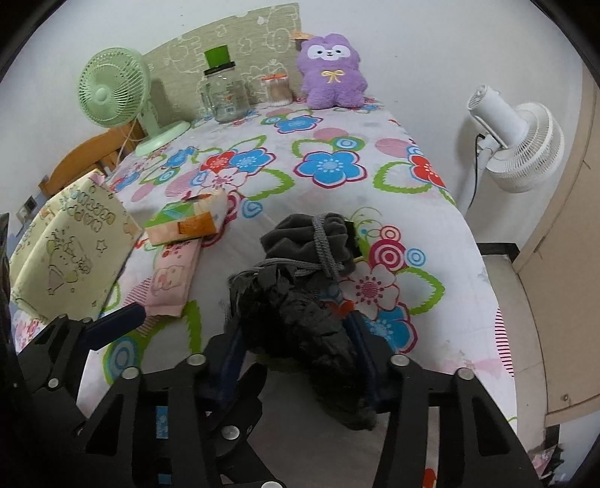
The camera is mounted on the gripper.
Looking at the floral bedsheet near 329,123 and the crumpled fuzzy black cloth near 300,322, the camera sits closer to the crumpled fuzzy black cloth.
Measured from the camera, the surface at 244,450 is 6 centimetres away.
The floral bedsheet near 329,123 lies at a distance from the surface at 217,321 of about 35 centimetres.
The drawstring pouch near 311,240 sits 14 centimetres from the camera.
Measured from the camera, the closer of the surface at 186,419 and the surface at 129,325 is the surface at 186,419.
